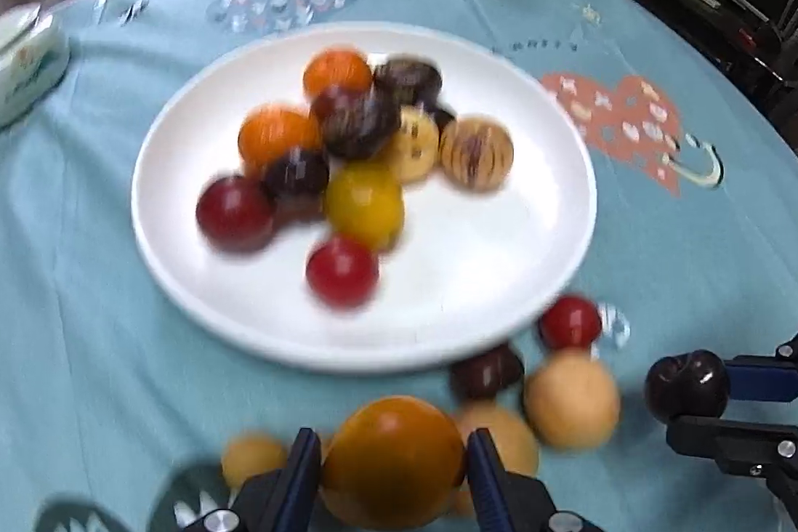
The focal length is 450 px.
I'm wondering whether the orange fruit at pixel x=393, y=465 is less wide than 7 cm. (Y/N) Y
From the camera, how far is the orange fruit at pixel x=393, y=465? Looks like 10.9 cm.
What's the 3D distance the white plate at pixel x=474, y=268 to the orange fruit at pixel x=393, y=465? Somewhere around 13.5 cm.
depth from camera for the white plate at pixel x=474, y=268 Estimated at 22.1 cm.
